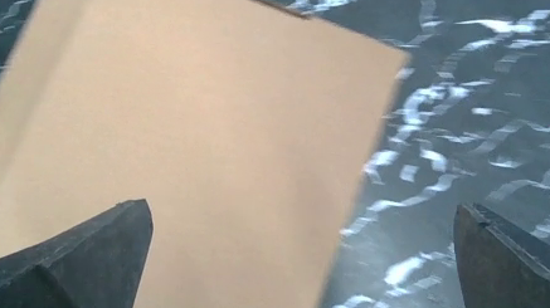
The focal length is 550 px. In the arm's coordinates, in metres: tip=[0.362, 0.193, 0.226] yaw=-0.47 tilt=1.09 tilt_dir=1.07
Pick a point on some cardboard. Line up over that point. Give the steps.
Cardboard: pixel (209, 107)
Where the gripper would land: (291, 241)
Error right in the image ≈ -0.045 m
Error up in the image ≈ 0.073 m
Image right, in the arm's axes = (cos(yaw), sin(yaw)) = (cos(-0.47), sin(-0.47)) = (0.892, -0.453)
Image up, in the arm's axes = (-sin(yaw), cos(yaw)) = (0.453, 0.892)
Move = error right · image right + error up · image up = -0.045 · (0.892, -0.453) + 0.073 · (0.453, 0.892) = (-0.007, 0.086) m
New position = tip + move = (0.362, 0.193) + (-0.007, 0.086) = (0.355, 0.279) m
Distance to move = √((-0.007)² + 0.086²) = 0.086 m
Lined up already (within 0.02 m)? 0.086 ≥ 0.02, so no
